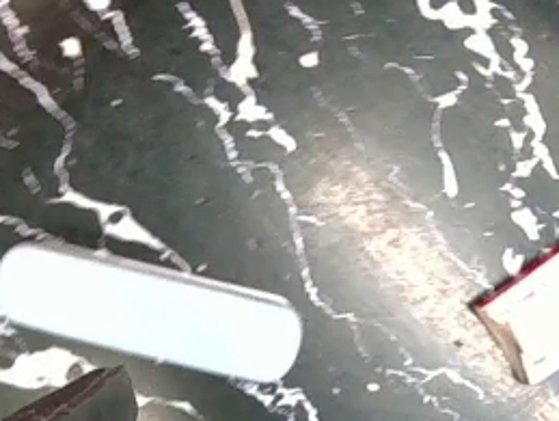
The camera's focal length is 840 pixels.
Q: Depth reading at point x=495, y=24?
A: I'd say 34.6 cm.
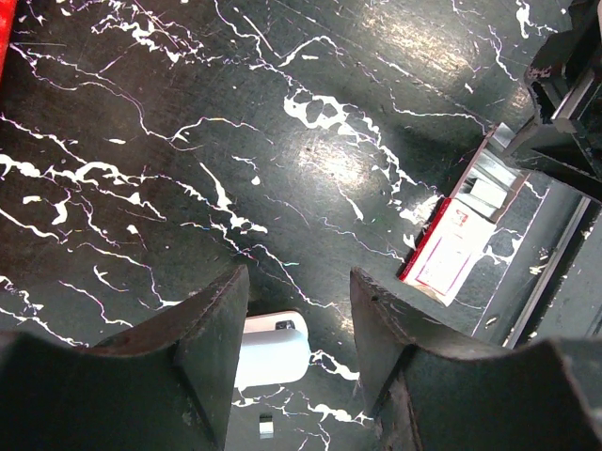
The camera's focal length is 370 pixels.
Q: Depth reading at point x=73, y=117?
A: I'd say 23.9 cm.
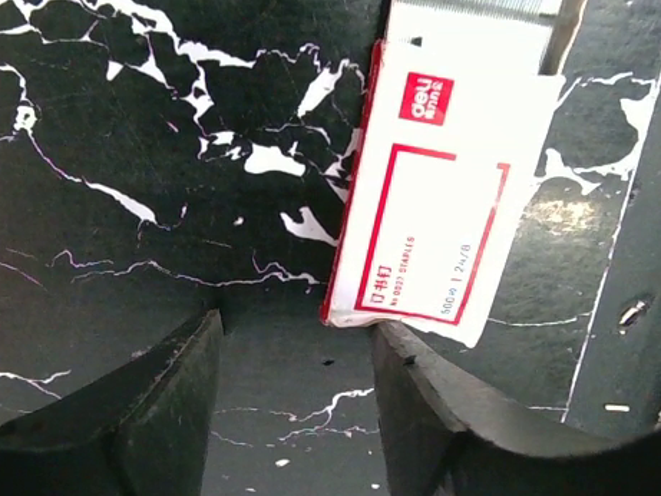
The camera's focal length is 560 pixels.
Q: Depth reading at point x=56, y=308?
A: I'd say 15.0 cm.
